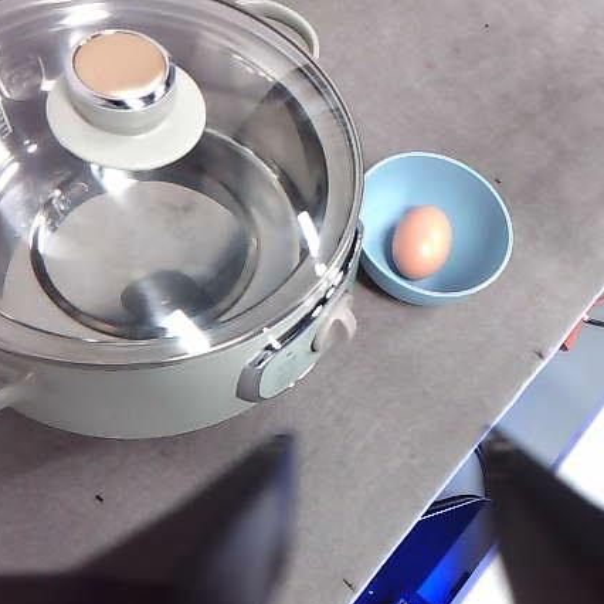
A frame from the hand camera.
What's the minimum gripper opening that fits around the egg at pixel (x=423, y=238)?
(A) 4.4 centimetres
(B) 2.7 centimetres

(A)

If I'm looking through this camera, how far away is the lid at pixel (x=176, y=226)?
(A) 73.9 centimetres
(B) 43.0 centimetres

(B)

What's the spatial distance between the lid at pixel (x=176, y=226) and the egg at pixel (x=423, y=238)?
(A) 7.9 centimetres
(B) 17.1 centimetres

(B)

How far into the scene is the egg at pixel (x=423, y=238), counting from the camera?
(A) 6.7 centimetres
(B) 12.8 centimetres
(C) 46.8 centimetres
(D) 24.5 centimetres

(C)

